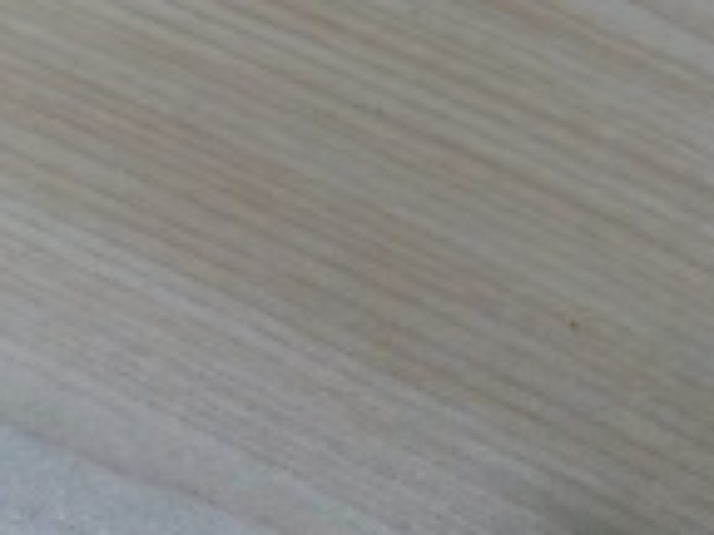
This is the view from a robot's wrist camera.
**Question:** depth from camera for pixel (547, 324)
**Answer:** ~126 millimetres

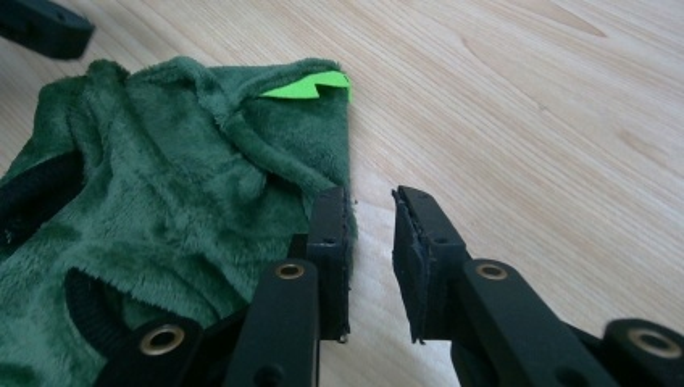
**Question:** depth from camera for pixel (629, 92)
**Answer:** ~171 millimetres

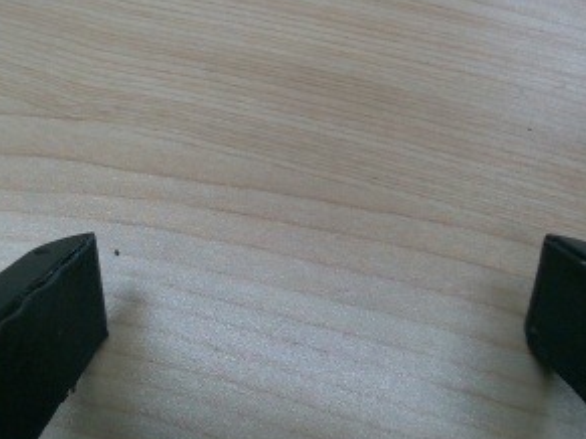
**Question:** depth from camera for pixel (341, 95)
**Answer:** ~126 millimetres

